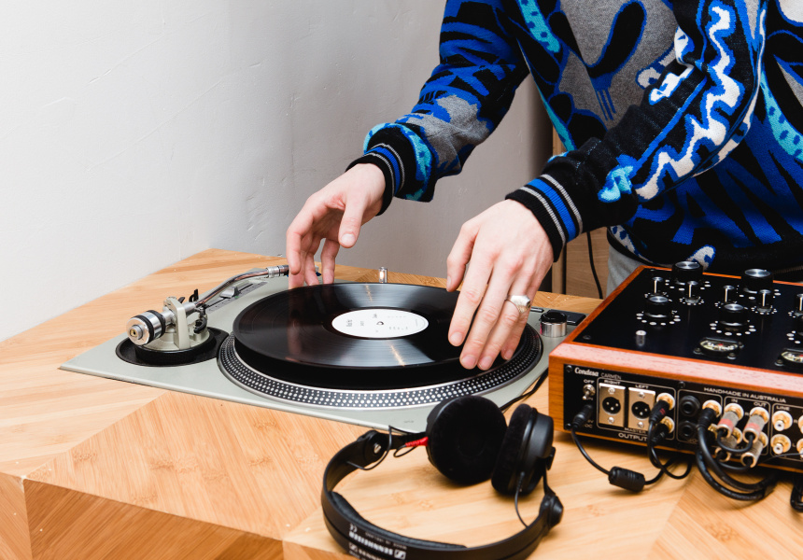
| the headphone ear cup located at (465, 438) width across (mm) | 75 |
| length of the turntable located at (319, 351) (mm) | 515 |
| the striped ribbed cuff located at (551, 210) depth (mm) | 1096 |
